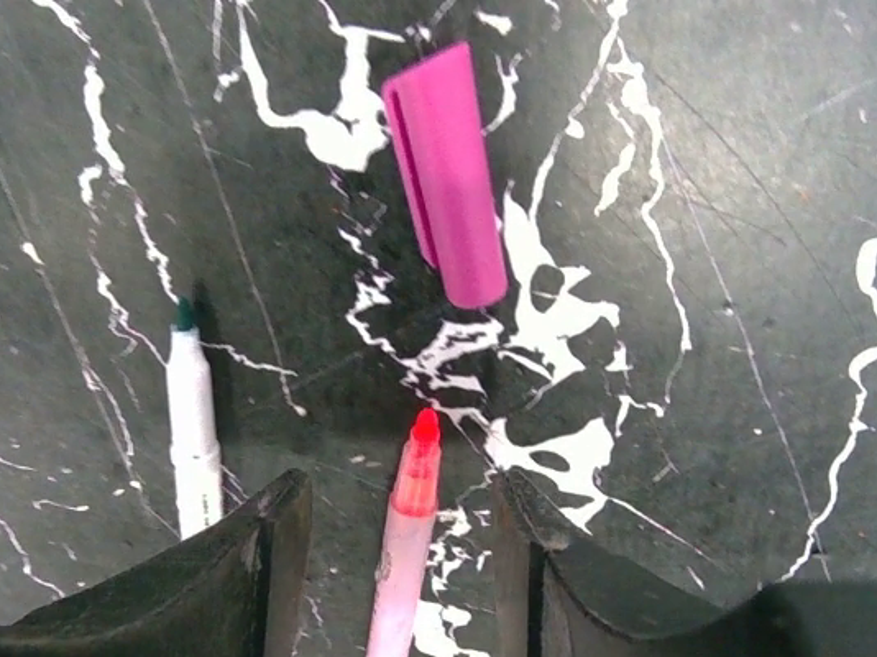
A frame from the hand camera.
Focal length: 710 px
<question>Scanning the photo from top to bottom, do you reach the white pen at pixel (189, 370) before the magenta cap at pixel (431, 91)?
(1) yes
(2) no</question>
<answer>2</answer>
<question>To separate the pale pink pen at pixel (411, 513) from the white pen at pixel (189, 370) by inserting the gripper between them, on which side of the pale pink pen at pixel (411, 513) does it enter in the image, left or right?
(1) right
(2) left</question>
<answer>2</answer>
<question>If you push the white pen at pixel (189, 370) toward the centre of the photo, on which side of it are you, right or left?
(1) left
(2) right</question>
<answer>1</answer>
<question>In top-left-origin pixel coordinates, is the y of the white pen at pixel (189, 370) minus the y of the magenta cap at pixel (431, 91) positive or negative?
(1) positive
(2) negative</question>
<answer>1</answer>
